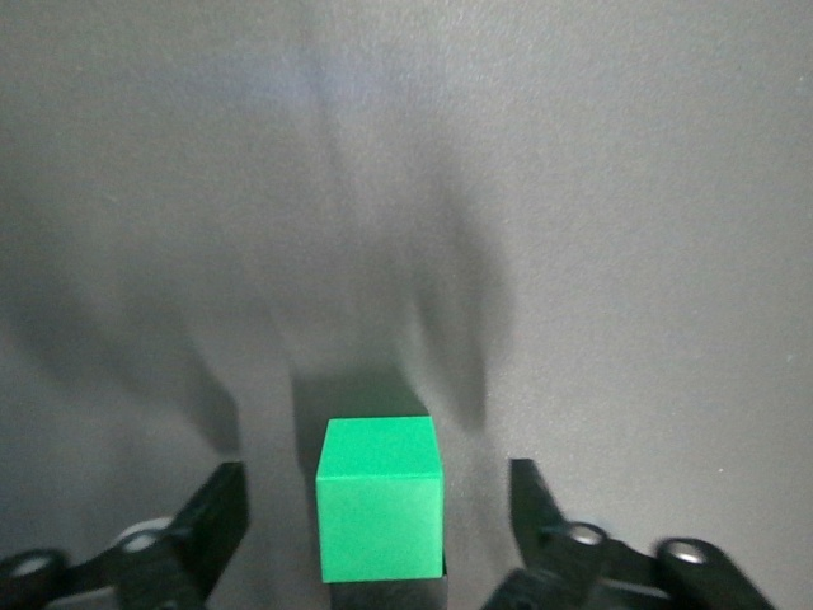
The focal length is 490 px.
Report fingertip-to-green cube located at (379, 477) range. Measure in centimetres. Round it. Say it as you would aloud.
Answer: four centimetres
